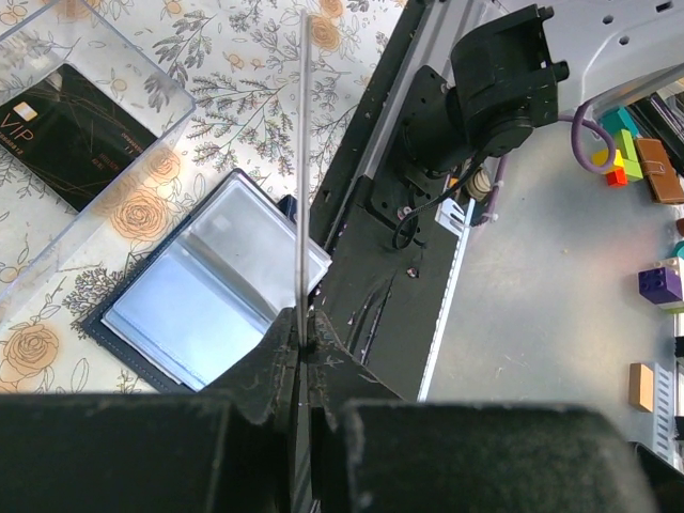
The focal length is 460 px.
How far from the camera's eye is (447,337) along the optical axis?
1.382 ft

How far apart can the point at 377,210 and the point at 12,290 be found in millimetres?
277

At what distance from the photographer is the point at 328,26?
450 mm

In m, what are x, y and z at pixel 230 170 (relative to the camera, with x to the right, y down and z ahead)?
(-0.086, -0.066, 0.350)

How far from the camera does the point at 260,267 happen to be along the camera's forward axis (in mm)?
320

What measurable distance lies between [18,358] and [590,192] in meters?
0.65

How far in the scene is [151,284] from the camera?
0.28 m

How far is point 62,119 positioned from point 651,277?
2.250 feet

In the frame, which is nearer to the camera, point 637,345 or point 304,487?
point 304,487

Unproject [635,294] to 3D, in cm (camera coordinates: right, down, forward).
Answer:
(37.9, 4.9, 61.8)

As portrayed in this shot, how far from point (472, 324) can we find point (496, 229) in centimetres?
11.6

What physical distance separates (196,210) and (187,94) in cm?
9.7

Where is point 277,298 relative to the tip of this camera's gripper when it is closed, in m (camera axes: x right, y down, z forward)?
(-0.033, 0.009, 0.174)

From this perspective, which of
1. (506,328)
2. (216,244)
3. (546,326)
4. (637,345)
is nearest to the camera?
(216,244)

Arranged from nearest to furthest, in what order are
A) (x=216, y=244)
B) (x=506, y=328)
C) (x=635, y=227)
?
(x=216, y=244)
(x=506, y=328)
(x=635, y=227)

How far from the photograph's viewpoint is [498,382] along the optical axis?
44.2 centimetres

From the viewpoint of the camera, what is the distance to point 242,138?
1.189 ft

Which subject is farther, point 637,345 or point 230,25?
point 637,345

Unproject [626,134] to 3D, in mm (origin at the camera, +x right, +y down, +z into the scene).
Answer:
(414, -178, 698)

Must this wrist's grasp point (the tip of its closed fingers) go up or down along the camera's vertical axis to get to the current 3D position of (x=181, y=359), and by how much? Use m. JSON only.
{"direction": "down", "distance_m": 0.045}

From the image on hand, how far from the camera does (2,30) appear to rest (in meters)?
0.28

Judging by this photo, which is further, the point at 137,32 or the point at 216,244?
the point at 137,32

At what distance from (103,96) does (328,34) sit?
9.15 inches

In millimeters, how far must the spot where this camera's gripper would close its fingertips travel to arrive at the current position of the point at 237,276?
177

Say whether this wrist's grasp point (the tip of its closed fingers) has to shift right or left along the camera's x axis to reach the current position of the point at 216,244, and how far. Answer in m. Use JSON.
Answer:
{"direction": "left", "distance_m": 0.074}

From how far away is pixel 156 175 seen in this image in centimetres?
31.6

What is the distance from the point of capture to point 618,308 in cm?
58.9
